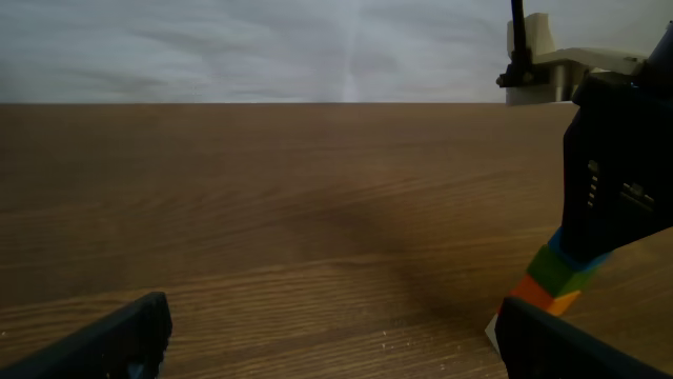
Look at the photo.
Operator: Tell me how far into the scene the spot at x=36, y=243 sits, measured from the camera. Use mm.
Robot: 309 mm
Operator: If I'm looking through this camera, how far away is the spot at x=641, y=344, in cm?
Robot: 30 cm
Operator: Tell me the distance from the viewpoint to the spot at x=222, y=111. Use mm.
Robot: 578 mm
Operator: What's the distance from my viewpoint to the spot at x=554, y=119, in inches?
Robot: 29 in
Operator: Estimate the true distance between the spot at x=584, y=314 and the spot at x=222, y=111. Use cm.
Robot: 55 cm
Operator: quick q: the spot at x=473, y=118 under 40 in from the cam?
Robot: yes
